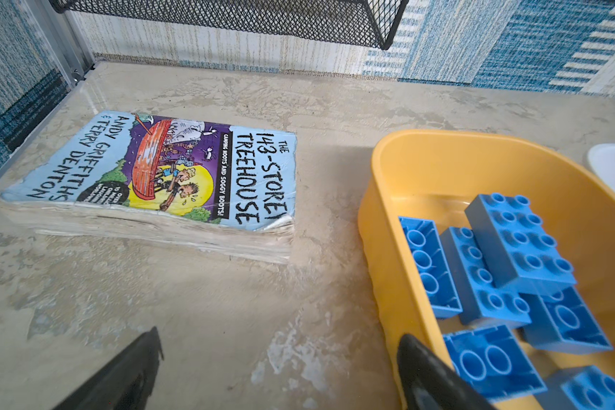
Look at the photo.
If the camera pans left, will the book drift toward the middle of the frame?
yes
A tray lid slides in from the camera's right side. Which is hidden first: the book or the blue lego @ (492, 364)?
the blue lego
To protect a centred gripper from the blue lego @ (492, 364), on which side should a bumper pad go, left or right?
right
